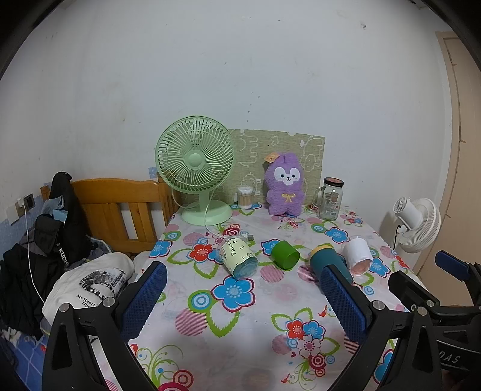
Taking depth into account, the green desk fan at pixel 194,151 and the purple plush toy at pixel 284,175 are 0.318 meters apart.
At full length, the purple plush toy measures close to 0.212 meters.
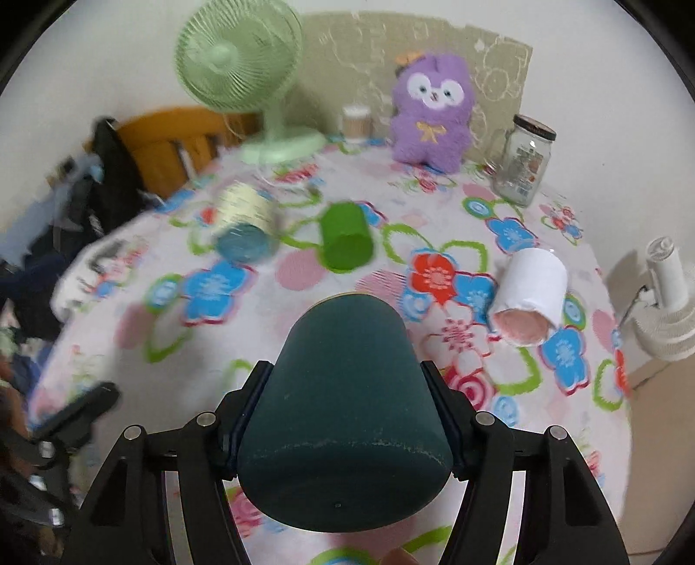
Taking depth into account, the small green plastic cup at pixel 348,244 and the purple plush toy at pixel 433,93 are 0.315 meters apart.
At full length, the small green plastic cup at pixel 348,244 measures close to 0.068 meters.
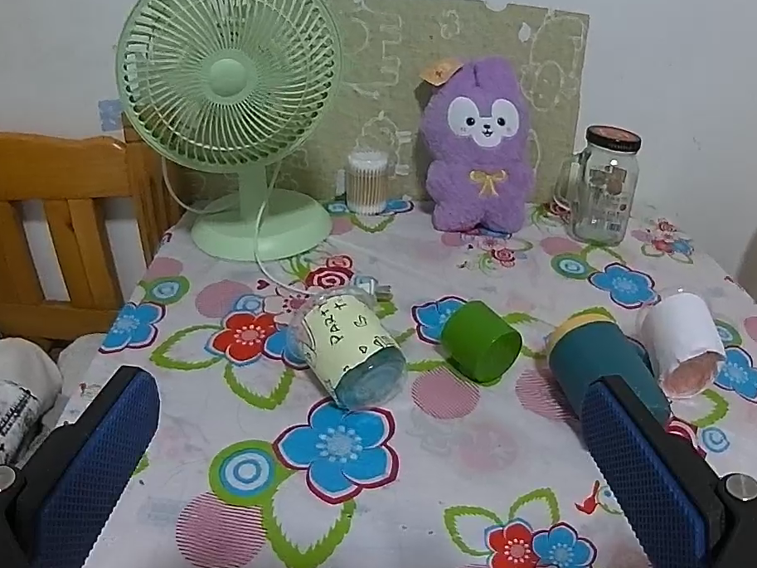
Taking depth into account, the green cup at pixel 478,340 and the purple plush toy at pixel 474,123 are 0.313 meters apart.
